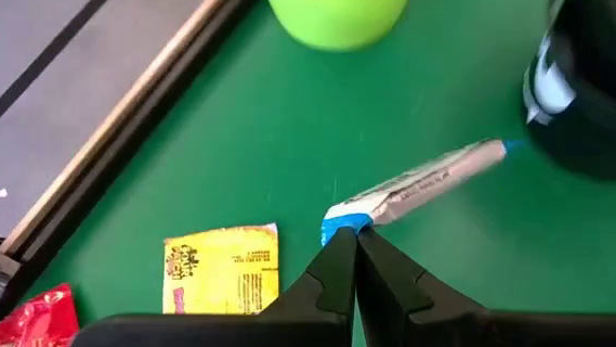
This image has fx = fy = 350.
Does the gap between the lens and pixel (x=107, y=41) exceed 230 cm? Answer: No.
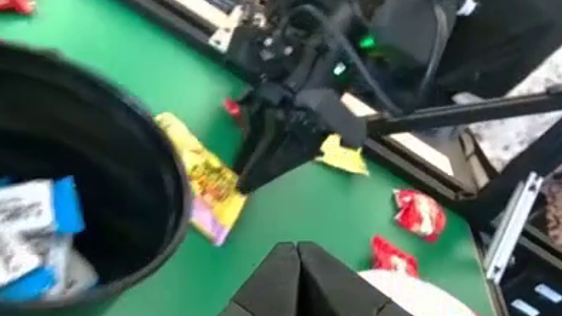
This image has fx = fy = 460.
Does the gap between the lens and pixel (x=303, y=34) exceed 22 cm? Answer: Yes.
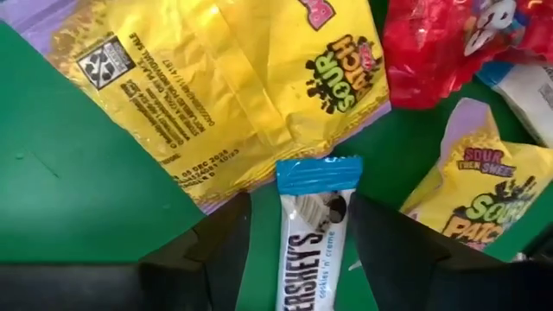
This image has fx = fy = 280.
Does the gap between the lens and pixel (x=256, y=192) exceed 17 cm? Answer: No.
